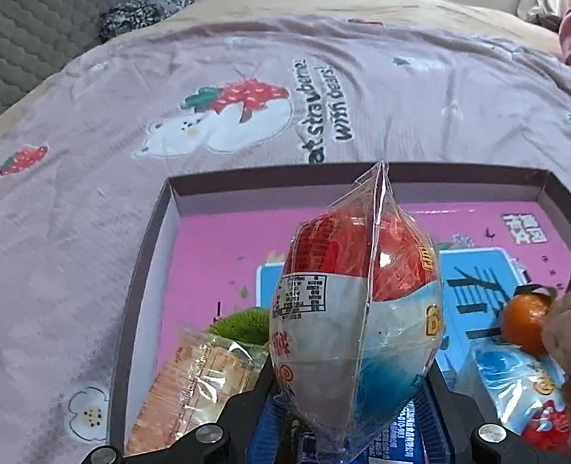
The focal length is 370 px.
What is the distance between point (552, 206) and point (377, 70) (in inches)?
11.62

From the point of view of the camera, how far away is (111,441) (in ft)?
0.426

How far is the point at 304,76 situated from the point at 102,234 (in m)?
0.302

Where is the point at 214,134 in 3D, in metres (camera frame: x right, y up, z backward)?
(-0.069, 0.092, -0.337)

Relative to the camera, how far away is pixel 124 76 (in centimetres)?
47.9

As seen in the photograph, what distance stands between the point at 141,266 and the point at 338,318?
0.153 m

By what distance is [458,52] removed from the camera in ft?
1.690

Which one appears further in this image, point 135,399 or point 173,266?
point 173,266

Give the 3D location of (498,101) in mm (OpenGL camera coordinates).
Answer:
(257, 172, -387)

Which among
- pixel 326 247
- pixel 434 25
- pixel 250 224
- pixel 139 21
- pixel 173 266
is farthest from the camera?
pixel 139 21

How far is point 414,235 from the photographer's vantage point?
9.2 cm

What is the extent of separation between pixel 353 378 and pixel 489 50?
668 mm

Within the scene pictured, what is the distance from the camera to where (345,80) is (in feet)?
1.373

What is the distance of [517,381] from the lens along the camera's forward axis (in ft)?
0.363

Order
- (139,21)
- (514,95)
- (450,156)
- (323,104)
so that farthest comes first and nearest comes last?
(139,21) → (514,95) → (323,104) → (450,156)

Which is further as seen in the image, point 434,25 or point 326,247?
point 434,25

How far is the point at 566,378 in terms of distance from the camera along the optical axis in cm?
13.2

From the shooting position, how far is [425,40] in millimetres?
558

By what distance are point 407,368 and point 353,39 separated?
598 mm

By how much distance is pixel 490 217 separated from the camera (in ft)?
0.799

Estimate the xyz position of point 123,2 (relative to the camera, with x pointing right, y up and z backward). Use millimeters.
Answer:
(-580, 766, -975)

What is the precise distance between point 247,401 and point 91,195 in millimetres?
265

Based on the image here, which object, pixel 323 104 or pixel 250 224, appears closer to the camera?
pixel 250 224
